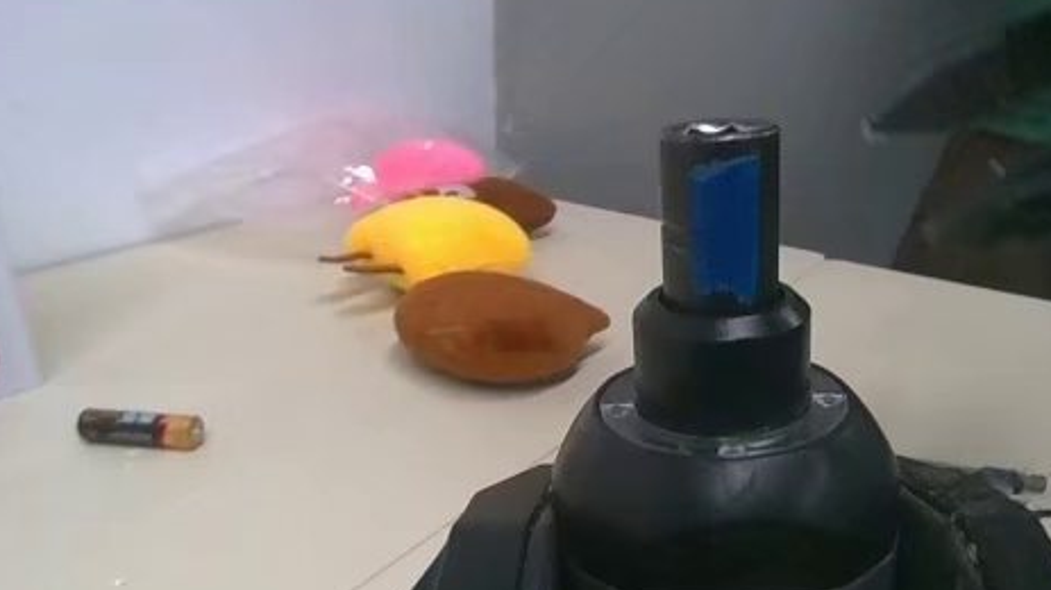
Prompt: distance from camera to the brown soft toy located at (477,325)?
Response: 43 cm

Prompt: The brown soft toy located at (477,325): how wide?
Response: 10 cm

